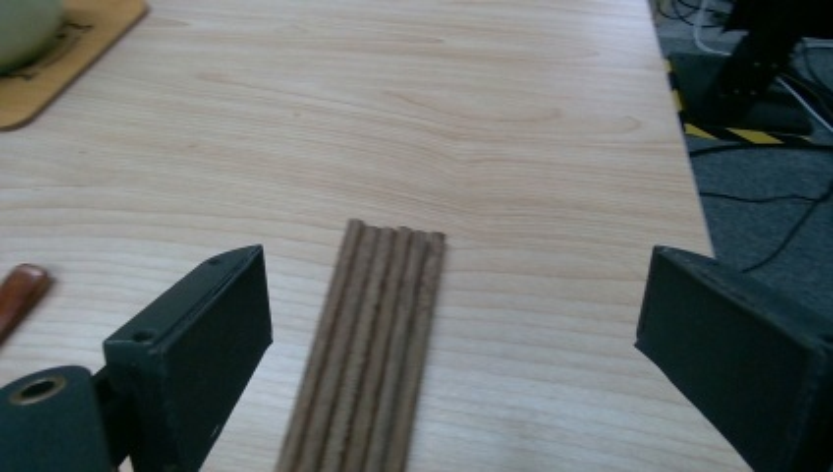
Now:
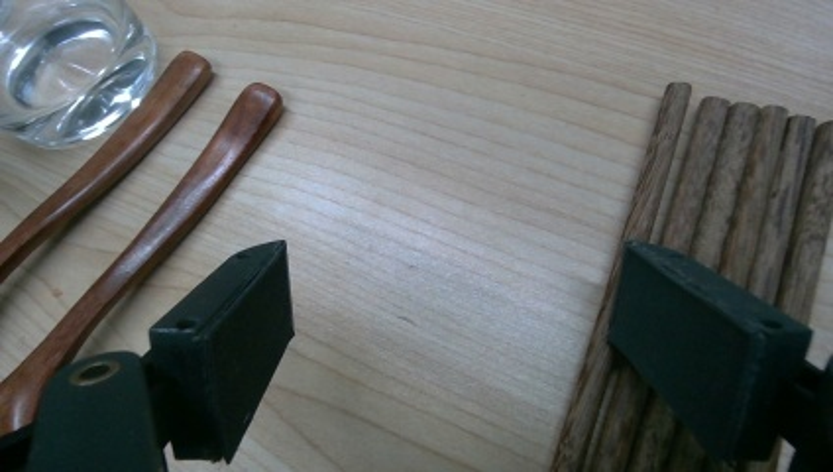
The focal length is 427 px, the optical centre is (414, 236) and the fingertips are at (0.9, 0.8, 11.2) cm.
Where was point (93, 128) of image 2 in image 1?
out of view
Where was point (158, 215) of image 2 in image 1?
out of view
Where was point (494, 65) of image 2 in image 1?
[229, 222]
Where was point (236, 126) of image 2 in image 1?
[2, 304]
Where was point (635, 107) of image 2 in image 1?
[328, 238]
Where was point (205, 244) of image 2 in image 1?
out of view
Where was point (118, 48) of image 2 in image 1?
out of view
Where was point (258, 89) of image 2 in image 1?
[25, 269]
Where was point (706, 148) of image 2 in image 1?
[363, 261]
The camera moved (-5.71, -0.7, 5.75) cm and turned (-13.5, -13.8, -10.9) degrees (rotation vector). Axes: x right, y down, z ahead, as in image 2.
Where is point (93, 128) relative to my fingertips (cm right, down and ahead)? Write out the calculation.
In image 1: out of view, so can't triangulate
Estimated depth ≈ 15.7 cm
Right of the camera = (x - centre x) * depth / focal length = (93 - 414) * 15.7 / 427 = -11.8 cm
Down from the camera = (y - centre y) * depth / focal length = (128 - 236) * 15.7 / 427 = -4.0 cm
Offset = (right, down, depth) - fingertips = (-11.8, -4.0, 15.7) - (0.9, 0.8, 11.2) = (-12.7, -4.8, 4.5) cm
Between the fingers? no
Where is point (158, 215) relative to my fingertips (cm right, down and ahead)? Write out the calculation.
In image 1: out of view, so can't triangulate
Estimated depth ≈ 13.4 cm
Right of the camera = (x - centre x) * depth / focal length = (158 - 414) * 13.4 / 427 = -8.0 cm
Down from the camera = (y - centre y) * depth / focal length = (215 - 236) * 13.4 / 427 = -0.7 cm
Offset = (right, down, depth) - fingertips = (-8.0, -0.7, 13.4) - (0.9, 0.8, 11.2) = (-8.9, -1.5, 2.2) cm
Between the fingers? no
